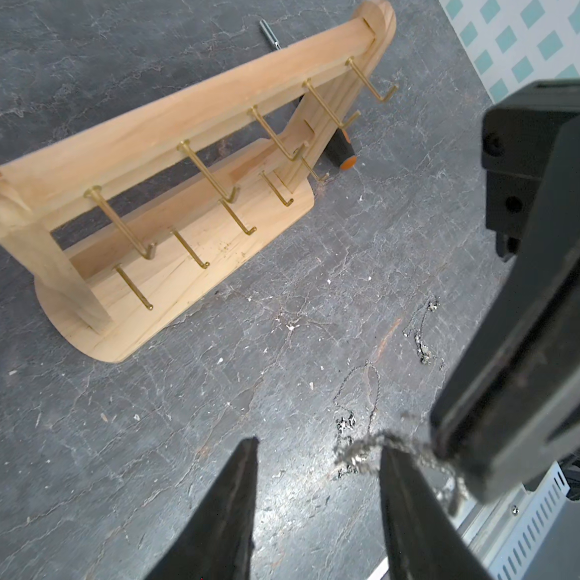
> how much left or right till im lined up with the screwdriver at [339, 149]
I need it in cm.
Right by 2.4 cm.
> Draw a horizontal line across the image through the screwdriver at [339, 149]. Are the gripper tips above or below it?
Below.
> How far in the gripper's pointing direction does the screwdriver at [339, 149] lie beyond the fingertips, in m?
0.337 m.
